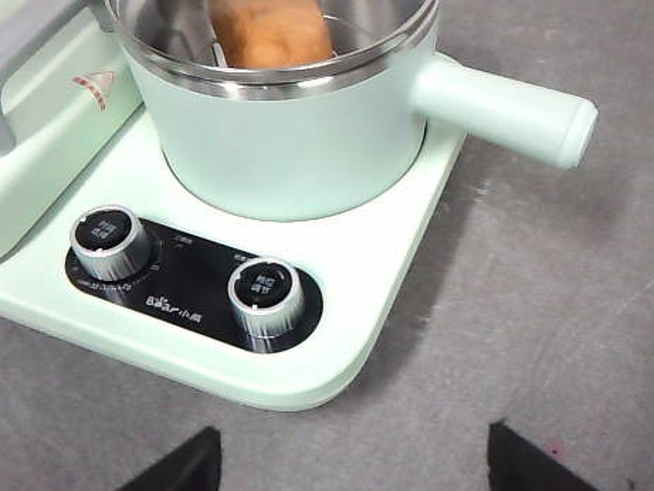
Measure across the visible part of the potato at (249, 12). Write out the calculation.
True size: about 5.7 cm
Edges: (209, 12), (321, 12)
Size in the image = 321 - 209 = 112 px
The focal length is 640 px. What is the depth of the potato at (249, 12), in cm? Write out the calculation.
Distance from the camera = focal length * true size / size in the image = 640 * 5.7 / 112 = 32.6 cm
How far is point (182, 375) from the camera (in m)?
0.297
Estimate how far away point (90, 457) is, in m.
0.325
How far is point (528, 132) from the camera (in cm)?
28.8
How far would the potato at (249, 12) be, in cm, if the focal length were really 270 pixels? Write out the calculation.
Distance from the camera = focal length * true size / size in the image = 270 * 5.7 / 112 = 13.7 cm
